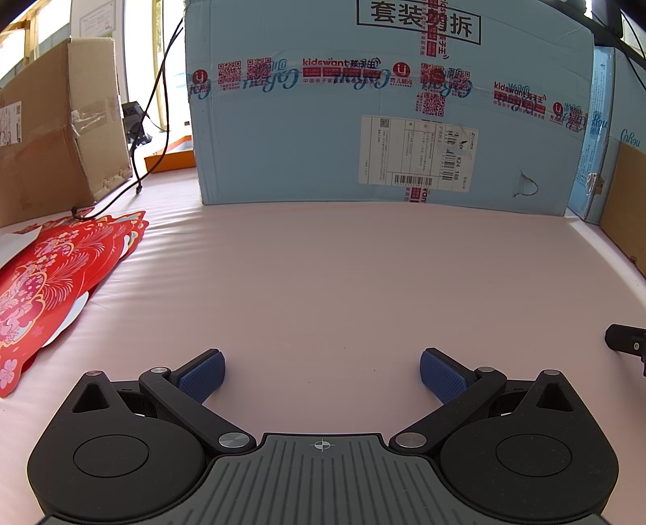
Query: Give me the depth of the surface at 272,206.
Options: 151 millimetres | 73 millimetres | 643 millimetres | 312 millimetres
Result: 312 millimetres
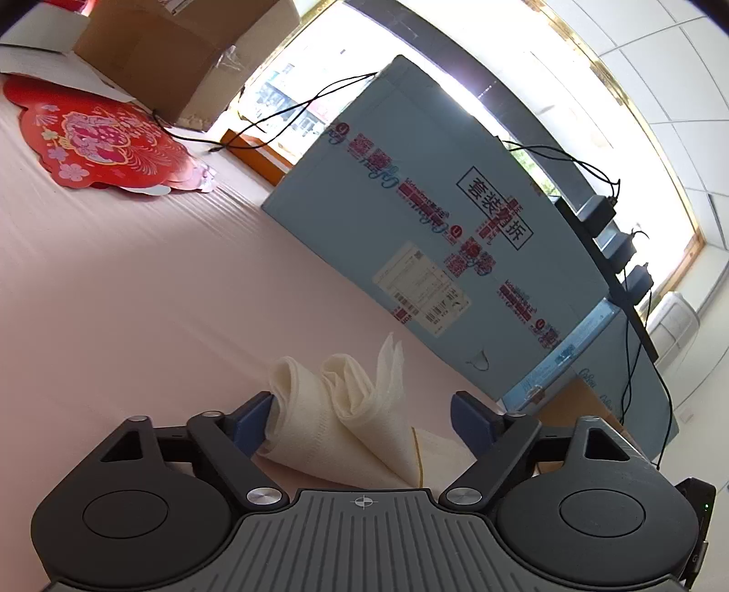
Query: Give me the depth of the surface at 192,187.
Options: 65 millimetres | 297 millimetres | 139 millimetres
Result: 297 millimetres
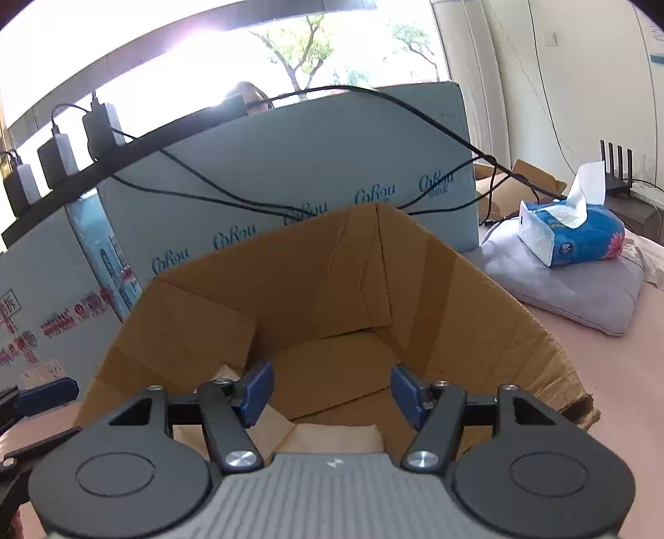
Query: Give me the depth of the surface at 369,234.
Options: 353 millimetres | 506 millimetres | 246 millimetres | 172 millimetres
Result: 353 millimetres
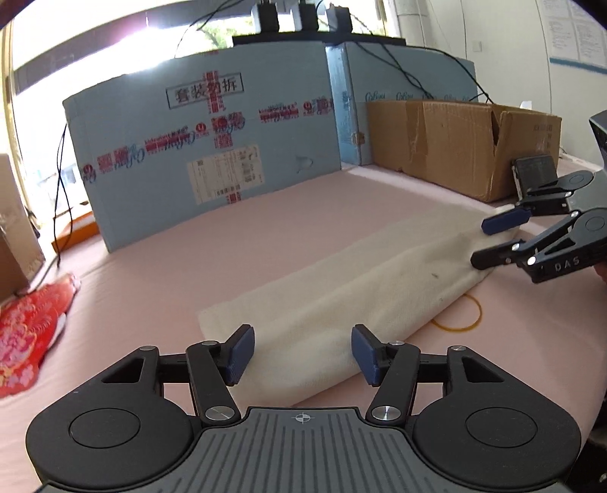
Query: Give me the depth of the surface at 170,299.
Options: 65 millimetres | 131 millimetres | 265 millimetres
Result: 265 millimetres
